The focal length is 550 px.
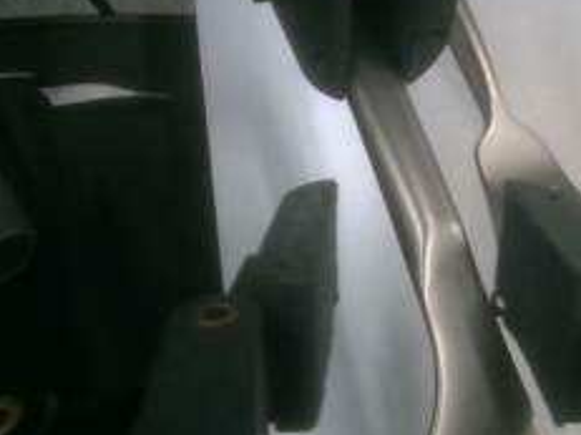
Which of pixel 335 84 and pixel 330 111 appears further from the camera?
pixel 330 111

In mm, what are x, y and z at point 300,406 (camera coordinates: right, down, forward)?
(2, 26, 77)

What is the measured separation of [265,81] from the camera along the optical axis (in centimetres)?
16.7

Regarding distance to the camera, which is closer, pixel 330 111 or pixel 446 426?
pixel 446 426

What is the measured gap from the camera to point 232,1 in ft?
0.588

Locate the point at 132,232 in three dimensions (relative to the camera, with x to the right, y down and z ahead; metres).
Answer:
(-0.058, 0.005, 0.215)

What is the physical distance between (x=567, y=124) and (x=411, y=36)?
8.8 cm

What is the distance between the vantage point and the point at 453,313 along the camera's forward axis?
0.246 ft

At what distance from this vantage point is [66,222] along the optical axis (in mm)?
214

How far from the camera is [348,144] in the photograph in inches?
6.21

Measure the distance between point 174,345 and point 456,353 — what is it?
0.037 m

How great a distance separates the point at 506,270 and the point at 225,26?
125 mm

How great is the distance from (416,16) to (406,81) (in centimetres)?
1.6

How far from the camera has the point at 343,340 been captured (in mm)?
137

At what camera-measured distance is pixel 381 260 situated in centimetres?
14.4

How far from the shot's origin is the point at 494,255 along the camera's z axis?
0.457 feet

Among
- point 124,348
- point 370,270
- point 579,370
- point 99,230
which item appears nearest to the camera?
point 579,370

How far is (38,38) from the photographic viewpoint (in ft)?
1.162

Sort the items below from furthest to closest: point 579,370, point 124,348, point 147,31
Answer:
point 147,31
point 124,348
point 579,370

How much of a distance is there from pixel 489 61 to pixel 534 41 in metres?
0.019

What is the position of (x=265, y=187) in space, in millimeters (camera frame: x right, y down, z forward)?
(-6, -8, 154)

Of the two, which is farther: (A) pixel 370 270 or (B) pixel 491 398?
(A) pixel 370 270
